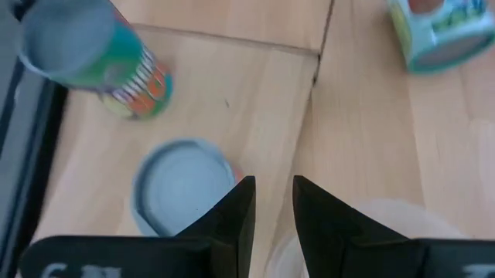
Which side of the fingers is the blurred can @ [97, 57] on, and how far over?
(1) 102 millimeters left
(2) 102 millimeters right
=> 1
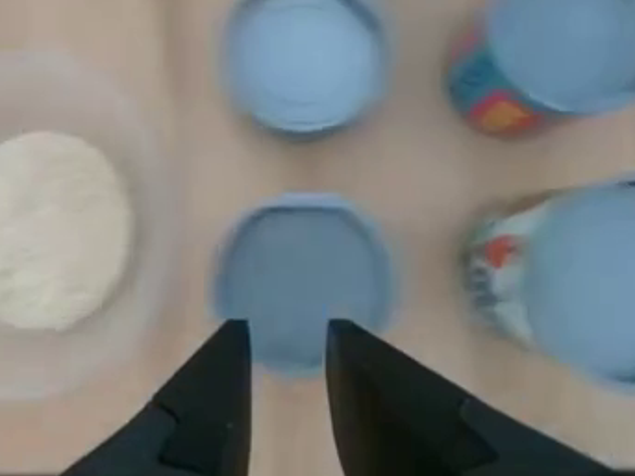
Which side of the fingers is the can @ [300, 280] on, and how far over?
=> 12 millimeters right
